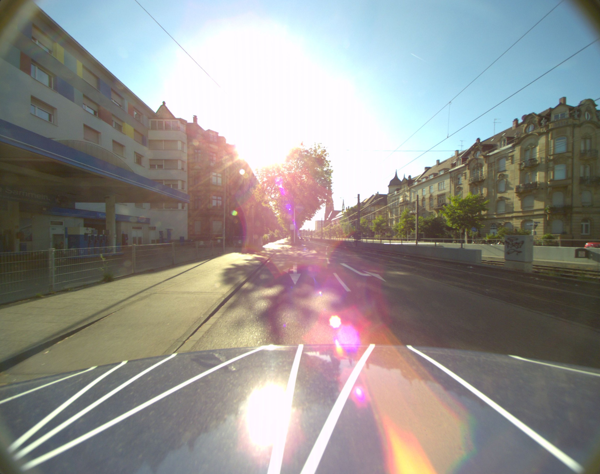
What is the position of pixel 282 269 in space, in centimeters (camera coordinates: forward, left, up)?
(1095, 97, -155)

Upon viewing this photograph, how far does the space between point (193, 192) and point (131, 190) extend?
1901 cm

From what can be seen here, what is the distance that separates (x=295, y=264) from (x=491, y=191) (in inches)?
1727

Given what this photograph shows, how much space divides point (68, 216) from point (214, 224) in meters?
14.7

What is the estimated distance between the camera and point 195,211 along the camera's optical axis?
30973 millimetres

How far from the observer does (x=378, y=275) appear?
8.47 metres

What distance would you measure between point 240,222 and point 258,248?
18.2ft

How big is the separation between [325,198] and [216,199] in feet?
61.4

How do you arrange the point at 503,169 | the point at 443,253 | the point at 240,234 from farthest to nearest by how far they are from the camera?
the point at 503,169 > the point at 240,234 > the point at 443,253

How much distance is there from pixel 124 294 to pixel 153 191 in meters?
10.1

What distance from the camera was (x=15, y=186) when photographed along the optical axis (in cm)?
1172

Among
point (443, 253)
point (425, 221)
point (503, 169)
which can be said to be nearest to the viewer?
point (443, 253)

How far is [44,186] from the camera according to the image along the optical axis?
11.8 meters

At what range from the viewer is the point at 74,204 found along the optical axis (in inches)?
481

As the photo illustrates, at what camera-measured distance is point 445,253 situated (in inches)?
469

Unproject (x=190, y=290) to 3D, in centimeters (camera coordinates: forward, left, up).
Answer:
(622, 326, -151)

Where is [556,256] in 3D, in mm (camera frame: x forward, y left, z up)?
(13215, -16008, -1046)

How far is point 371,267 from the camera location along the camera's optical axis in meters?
10.5

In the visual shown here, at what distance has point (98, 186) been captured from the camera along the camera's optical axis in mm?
11934

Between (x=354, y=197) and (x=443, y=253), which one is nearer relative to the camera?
(x=443, y=253)

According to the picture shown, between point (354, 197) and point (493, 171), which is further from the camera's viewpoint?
point (493, 171)

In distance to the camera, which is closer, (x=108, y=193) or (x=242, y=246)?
(x=108, y=193)

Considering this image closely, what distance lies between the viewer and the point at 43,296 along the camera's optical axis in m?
5.38
